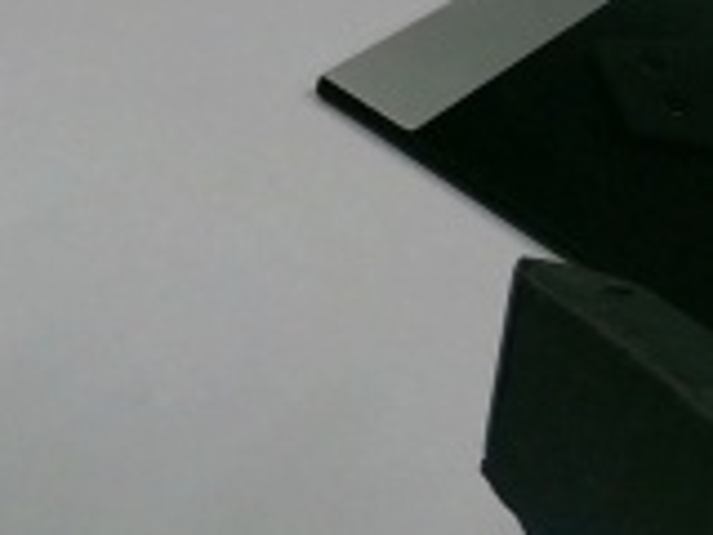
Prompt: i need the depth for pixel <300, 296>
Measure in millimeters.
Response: 213

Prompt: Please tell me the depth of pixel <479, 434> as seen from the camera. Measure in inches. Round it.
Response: 8

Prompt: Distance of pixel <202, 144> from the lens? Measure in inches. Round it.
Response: 10

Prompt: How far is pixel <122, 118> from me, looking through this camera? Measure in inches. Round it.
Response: 10

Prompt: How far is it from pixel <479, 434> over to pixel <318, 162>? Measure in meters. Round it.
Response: 0.08

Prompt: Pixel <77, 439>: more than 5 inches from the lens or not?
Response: Yes

